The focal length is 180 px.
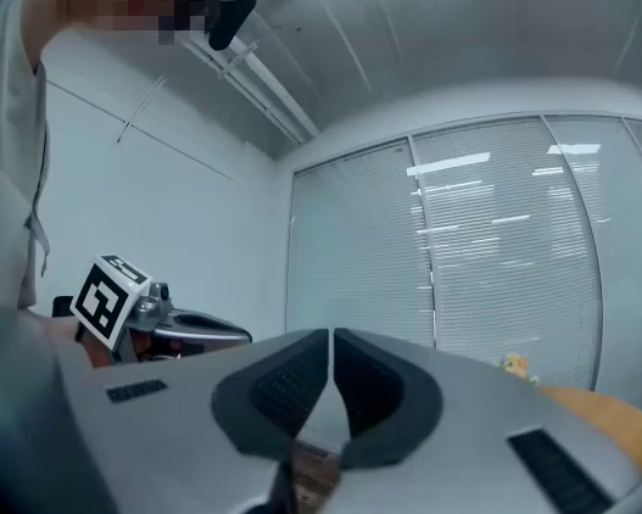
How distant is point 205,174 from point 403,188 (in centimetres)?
145.6

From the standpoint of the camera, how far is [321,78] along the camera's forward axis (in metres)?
1.574

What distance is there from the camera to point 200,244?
1.145m

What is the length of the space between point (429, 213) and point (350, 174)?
0.671 meters

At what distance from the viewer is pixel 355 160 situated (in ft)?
4.375

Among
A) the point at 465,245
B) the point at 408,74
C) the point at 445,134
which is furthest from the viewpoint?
the point at 408,74

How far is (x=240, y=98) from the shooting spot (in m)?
1.456

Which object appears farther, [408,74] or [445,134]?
[408,74]

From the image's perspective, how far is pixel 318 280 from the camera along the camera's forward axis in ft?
4.377

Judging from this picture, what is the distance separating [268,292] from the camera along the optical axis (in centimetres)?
152.9

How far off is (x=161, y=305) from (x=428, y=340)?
1.165m

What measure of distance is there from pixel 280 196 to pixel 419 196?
121.3 cm

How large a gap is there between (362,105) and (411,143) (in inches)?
27.87

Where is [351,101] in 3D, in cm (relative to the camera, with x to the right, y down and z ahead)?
(29.2, -152.4, 143.3)

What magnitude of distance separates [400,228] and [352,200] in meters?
0.410

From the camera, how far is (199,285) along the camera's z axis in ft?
3.648

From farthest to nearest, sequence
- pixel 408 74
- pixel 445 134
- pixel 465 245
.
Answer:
pixel 408 74, pixel 445 134, pixel 465 245

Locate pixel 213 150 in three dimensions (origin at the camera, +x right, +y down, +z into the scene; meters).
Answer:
(-0.891, -0.853, 1.244)

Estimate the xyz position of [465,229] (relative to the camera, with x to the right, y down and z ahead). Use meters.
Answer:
(0.835, -0.142, 0.883)

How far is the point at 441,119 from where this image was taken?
976mm

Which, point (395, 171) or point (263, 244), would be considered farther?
point (263, 244)

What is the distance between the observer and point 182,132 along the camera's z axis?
1.017m

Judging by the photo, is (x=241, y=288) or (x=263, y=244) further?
(x=263, y=244)
